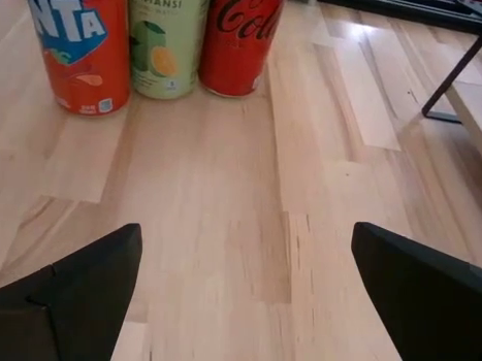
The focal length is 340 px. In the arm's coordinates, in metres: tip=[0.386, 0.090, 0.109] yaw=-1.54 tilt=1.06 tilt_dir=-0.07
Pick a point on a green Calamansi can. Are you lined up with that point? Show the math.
Green Calamansi can: at (167, 10)
Going straight down, the gripper lands at: (201, 334)
Gap right in the image ≈ -0.045 m
Gap up in the image ≈ 0.197 m
Image right, in the arm's axes = (cos(yaw), sin(yaw)) = (cos(-1.54), sin(-1.54)) = (0.031, -1.000)
Image up, in the arm's axes = (-sin(yaw), cos(yaw)) = (1.000, 0.031)
Move = gap right * image right + gap up * image up = -0.045 * (0.031, -1.000) + 0.197 * (1.000, 0.031) = (0.196, 0.051) m
Target = tip + move = (0.386, 0.090) + (0.196, 0.051) = (0.582, 0.141) m
Distance to move = sqrt(0.196^2 + 0.051^2) = 0.203 m
Lined up (within 0.02 m)? 0.203 >= 0.02, so no
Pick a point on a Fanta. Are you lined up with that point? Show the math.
Fanta: at (81, 15)
Going straight down, the gripper lands at: (201, 334)
Gap right in the image ≈ -0.098 m
Gap up in the image ≈ 0.162 m
Image right, in the arm's axes = (cos(yaw), sin(yaw)) = (cos(-1.54), sin(-1.54)) = (0.031, -1.000)
Image up, in the arm's axes = (-sin(yaw), cos(yaw)) = (1.000, 0.031)
Move = gap right * image right + gap up * image up = -0.098 * (0.031, -1.000) + 0.162 * (1.000, 0.031) = (0.159, 0.103) m
Target = tip + move = (0.386, 0.090) + (0.159, 0.103) = (0.545, 0.193) m
Distance to move = sqrt(0.159^2 + 0.103^2) = 0.189 m
Lined up (within 0.02 m)? 0.189 >= 0.02, so no
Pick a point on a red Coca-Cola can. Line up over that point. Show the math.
Red Coca-Cola can: at (246, 9)
Going straight down, the gripper lands at: (201, 334)
Gap right in the image ≈ 0.015 m
Gap up in the image ≈ 0.216 m
Image right, in the arm's axes = (cos(yaw), sin(yaw)) = (cos(-1.54), sin(-1.54)) = (0.031, -1.000)
Image up, in the arm's axes = (-sin(yaw), cos(yaw)) = (1.000, 0.031)
Move = gap right * image right + gap up * image up = 0.015 * (0.031, -1.000) + 0.216 * (1.000, 0.031) = (0.216, -0.008) m
Target = tip + move = (0.386, 0.090) + (0.216, -0.008) = (0.602, 0.082) m
Distance to move = sqrt(0.216^2 + (-0.008)^2) = 0.216 m
Lined up before the move (within 0.02 m)? 0.216 >= 0.02, so no
